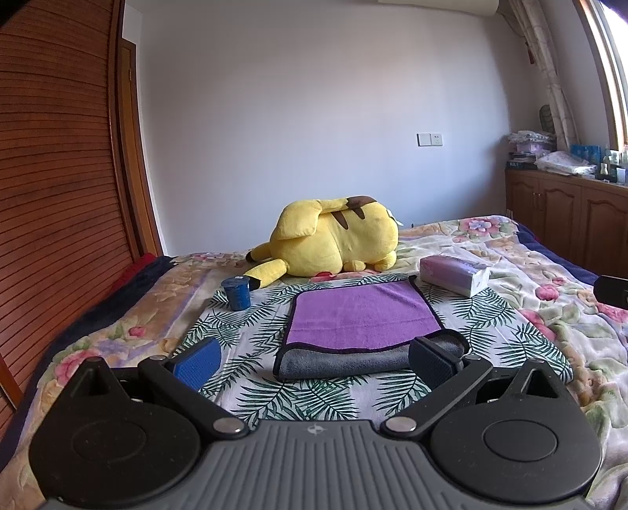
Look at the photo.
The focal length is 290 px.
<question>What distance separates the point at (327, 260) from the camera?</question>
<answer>That's 84.6 cm.</answer>
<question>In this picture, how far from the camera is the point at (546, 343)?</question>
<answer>38.4 cm from the camera.</answer>
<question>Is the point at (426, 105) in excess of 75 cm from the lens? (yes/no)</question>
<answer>Yes.</answer>
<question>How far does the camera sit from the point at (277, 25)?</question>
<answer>Close to 142.1 cm.</answer>
